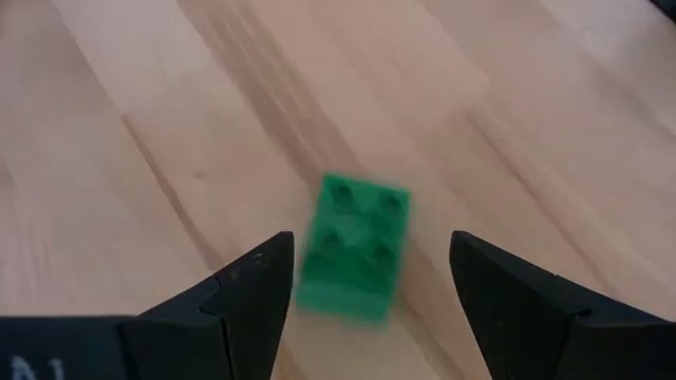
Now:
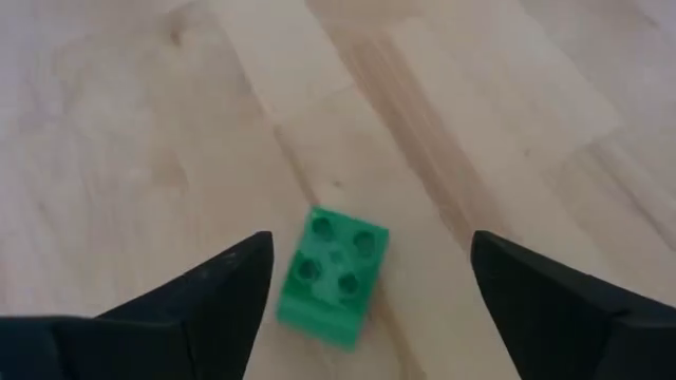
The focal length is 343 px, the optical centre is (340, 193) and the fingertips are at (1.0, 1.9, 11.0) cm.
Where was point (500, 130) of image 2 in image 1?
[369, 97]
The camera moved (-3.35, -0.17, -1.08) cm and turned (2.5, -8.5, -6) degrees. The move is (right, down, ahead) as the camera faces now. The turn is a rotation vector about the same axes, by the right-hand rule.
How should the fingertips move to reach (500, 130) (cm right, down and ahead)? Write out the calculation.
Match in image 1: (369, 97)
Lens distortion: small
Corrected for the turn = (369, 97) rotated by (-2.5, 8.5, 6) degrees = (430, 117)
Parallax in x = 430 - 500 = -70 px
Pixels from centre = 430 - 340 = 90 px
Depth = (focal length · move right - pixels from centre · move ahead) / parallax = (343 · (-3.35) - 90 · (-1.08)) / (-70) = (-1149.05 - (-97.2)) / (-70) = -1051.85 / (-70) = 15.0 cm
Right of the camera = (x - centre x) · depth / focal length = (500 - 340) · 15.0 / 343 = 7.0 cm
Down from the camera = (y - centre y) · depth / focal length = (130 - 193) · 15.0 / 343 = -2.8 cm
Offset = (right, down, depth) - fingertips = (7.0, -2.8, 15.0) - (1.0, 1.9, 11.0) = (6.0, -4.7, 4.0) cm
If I closed now, would that point be between the fingertips? no
